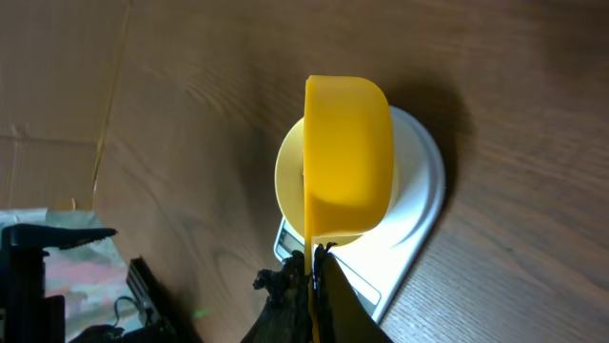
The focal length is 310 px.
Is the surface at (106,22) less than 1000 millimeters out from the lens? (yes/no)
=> yes
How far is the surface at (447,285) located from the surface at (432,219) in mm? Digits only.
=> 63
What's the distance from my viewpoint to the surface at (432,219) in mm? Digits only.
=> 266
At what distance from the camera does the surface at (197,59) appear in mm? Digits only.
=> 552
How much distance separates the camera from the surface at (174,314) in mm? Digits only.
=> 569
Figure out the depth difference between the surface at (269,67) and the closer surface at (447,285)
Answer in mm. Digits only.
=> 156
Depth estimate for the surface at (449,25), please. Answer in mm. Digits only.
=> 279
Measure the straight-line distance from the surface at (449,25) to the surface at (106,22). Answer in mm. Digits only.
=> 800
